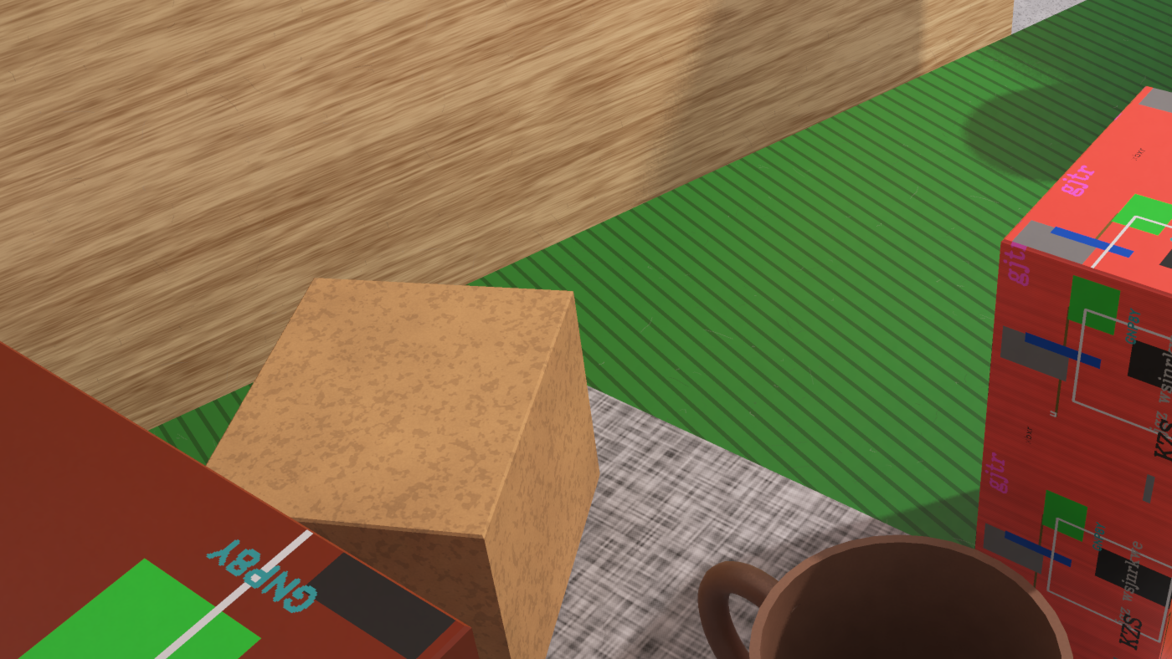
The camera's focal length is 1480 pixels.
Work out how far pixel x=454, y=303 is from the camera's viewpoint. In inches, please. 21.1 in
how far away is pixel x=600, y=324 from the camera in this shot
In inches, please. 26.5 in
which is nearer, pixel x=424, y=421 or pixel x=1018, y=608 pixel x=1018, y=608
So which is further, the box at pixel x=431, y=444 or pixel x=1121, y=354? the box at pixel x=431, y=444
